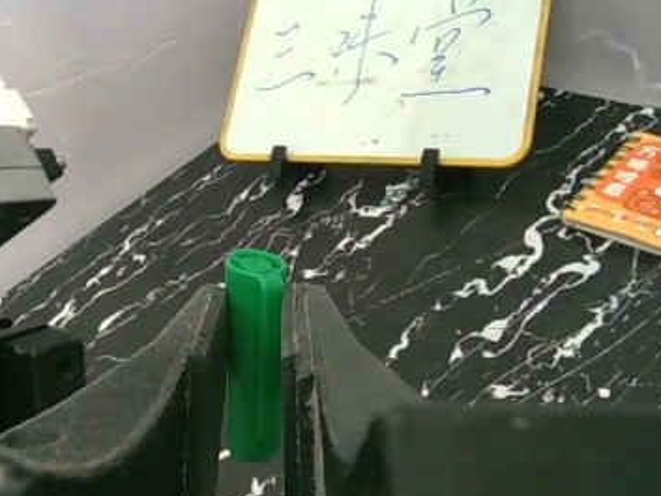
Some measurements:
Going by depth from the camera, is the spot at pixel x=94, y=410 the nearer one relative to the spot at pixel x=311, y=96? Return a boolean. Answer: true
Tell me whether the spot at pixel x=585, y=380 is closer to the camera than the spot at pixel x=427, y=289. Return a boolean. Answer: true
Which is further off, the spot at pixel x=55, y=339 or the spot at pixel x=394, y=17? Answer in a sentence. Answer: The spot at pixel x=394, y=17 is further.
